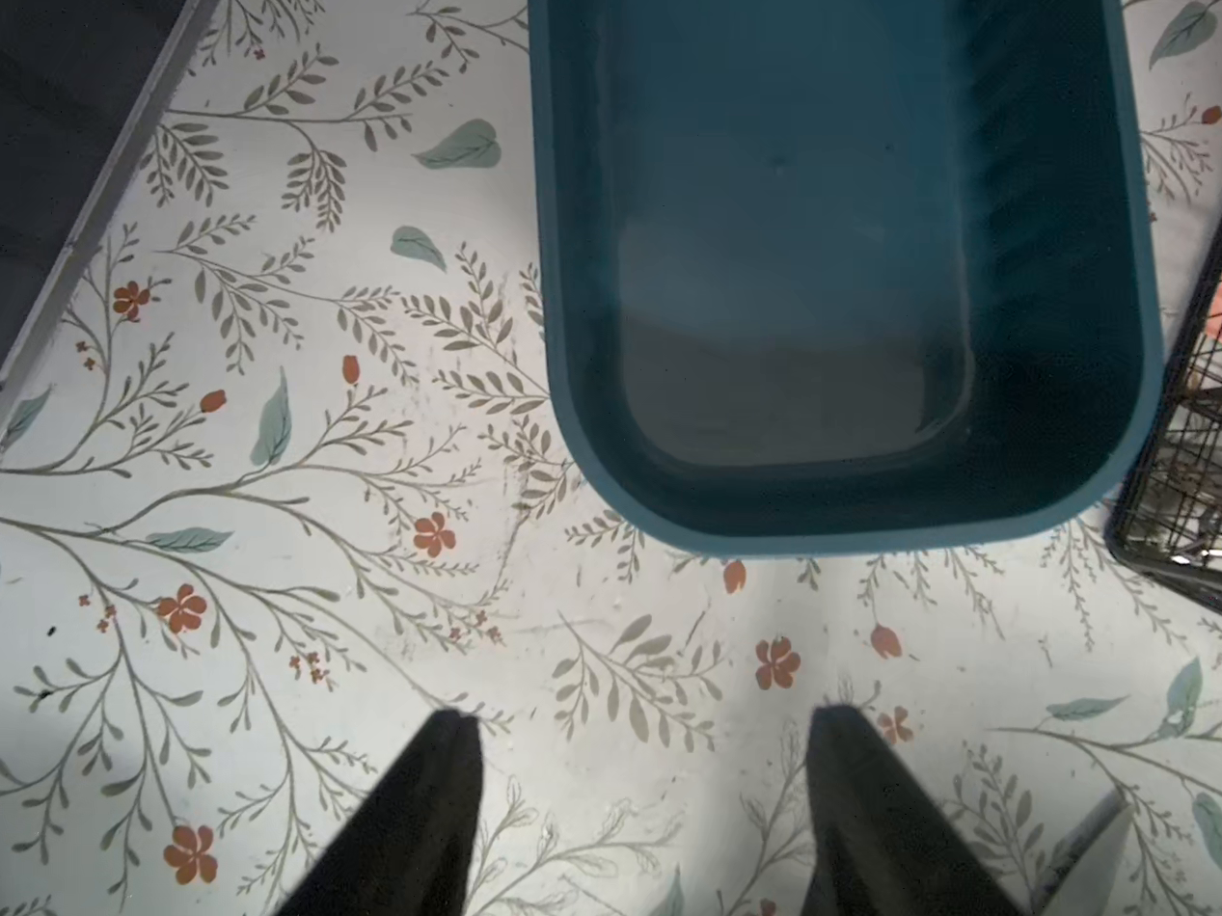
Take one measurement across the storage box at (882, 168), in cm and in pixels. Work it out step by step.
Real size ≈ 16.6 cm
Edge pixels: (533, 181), (1143, 160)
Size in pixels = √((1143 - 533)² + (181 - 160)²) = 610 px
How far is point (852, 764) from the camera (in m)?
0.079
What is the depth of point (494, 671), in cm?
22.4
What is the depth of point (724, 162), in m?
0.242
